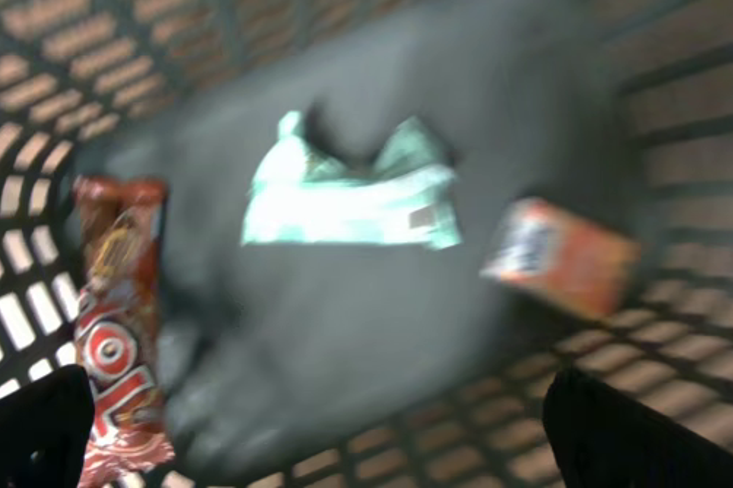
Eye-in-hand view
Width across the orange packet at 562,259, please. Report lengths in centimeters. Side to side, the width of the orange packet at 562,259 is about 5.3 cm.
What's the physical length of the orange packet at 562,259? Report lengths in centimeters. The span of the orange packet at 562,259 along its longest direction is 7.8 cm.
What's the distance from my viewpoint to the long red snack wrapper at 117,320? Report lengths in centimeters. The distance between the lens and the long red snack wrapper at 117,320 is 24.7 cm.
